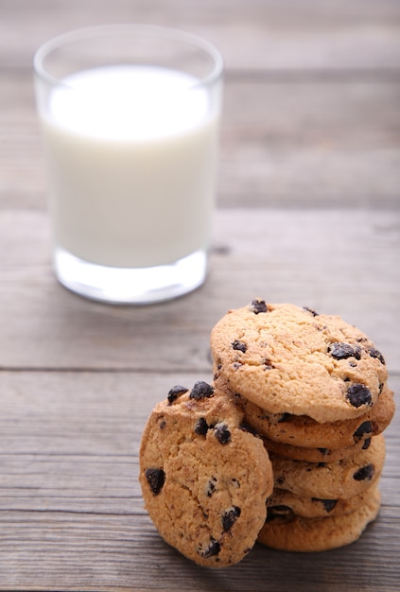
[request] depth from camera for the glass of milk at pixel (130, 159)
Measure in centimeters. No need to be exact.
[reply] 50 cm
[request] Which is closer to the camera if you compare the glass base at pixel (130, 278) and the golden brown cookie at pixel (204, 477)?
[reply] The golden brown cookie
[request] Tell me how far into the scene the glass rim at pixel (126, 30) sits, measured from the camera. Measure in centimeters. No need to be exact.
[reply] 54 cm
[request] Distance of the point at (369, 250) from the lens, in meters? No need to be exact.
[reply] 0.58 m
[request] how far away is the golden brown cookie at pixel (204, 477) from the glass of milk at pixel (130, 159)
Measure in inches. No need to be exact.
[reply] 6 in
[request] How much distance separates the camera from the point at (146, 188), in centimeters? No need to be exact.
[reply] 51 cm
